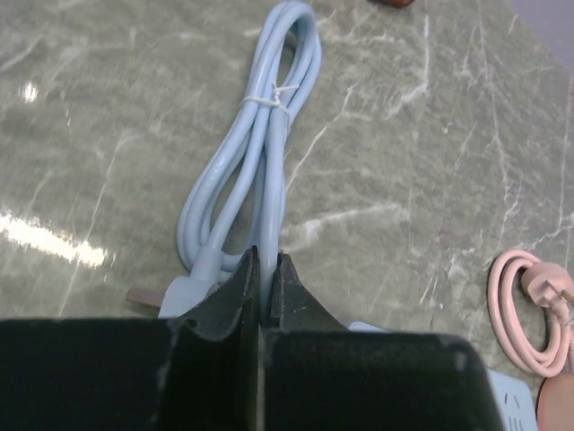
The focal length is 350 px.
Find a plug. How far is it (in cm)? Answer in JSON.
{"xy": [547, 282], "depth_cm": 29.1}
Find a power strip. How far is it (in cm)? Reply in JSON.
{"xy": [513, 397], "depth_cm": 22.3}
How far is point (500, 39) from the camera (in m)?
0.43
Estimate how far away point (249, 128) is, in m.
0.18
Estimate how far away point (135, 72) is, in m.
0.18
